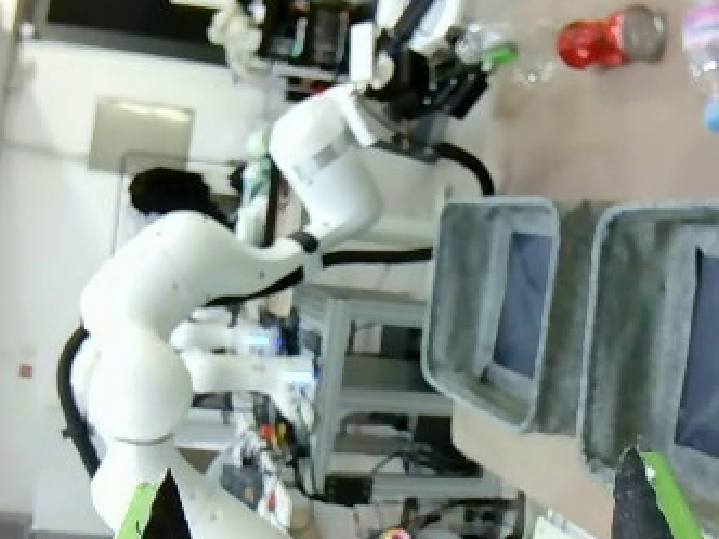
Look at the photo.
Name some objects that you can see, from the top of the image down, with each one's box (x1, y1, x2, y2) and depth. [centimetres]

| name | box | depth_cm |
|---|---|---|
| red soda can | [557, 4, 667, 69] | 68.0 |
| clear plastic bottle | [455, 22, 563, 89] | 95.4 |
| gray fabric basket | [422, 197, 604, 435] | 96.6 |

